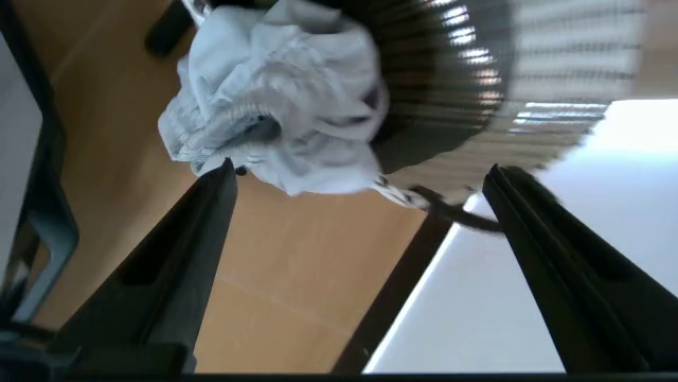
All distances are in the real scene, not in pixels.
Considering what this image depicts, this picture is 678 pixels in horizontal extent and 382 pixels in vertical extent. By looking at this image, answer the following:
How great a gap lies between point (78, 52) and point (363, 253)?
0.685 meters

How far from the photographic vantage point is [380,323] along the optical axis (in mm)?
936

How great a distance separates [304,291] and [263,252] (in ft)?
0.487

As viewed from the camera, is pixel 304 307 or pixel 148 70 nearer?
pixel 148 70

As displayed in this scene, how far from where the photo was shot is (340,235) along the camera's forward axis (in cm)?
82.5

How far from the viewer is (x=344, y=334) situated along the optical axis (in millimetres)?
902

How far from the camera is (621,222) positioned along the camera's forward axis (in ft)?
2.058

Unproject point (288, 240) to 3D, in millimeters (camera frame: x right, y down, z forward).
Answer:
(-107, 106, 763)

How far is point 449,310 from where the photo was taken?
2.667 ft

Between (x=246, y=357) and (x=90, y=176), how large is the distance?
0.499m

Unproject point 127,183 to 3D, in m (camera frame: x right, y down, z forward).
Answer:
(-0.366, -0.016, 0.600)

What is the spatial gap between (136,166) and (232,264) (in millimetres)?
267

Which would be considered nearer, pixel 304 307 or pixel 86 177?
pixel 86 177

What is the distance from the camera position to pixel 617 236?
62.9cm

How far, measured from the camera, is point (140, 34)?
54.0 centimetres

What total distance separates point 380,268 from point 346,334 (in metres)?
0.195

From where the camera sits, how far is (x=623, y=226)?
624mm

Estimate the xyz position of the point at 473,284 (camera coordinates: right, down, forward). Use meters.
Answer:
(0.312, 0.214, 0.795)

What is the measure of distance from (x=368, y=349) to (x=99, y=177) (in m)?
0.713

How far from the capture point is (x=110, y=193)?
0.591 m
